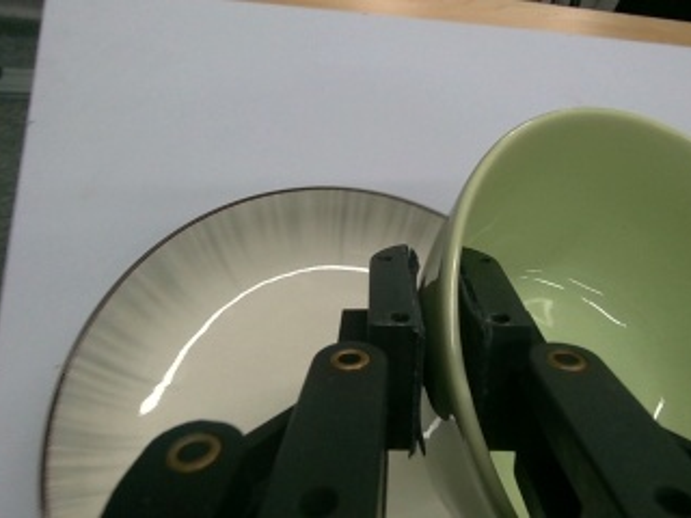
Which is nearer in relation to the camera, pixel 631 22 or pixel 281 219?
pixel 281 219

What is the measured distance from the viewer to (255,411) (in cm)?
17.2

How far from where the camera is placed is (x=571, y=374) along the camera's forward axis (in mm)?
65

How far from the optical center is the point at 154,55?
0.910ft

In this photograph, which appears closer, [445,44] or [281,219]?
[281,219]

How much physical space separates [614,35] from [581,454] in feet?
1.802

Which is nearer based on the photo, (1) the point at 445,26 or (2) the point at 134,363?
(2) the point at 134,363

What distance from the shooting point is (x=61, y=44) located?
266 mm

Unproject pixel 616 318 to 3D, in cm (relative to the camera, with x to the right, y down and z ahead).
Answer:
(8.5, 1.9, 14.1)

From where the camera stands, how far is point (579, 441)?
0.053 metres

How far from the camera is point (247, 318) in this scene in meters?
0.188

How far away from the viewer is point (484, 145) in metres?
0.292

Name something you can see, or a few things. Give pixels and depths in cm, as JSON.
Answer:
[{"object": "green bowl", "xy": [638, 292], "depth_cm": 13.3}]

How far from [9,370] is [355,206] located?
13.7 centimetres

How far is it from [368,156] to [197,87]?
0.103 metres

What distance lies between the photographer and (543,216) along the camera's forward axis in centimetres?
12.9

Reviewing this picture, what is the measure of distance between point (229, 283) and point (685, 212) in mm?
153

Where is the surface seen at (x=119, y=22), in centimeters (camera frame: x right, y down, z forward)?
(-13.3, -14.0, 28.7)
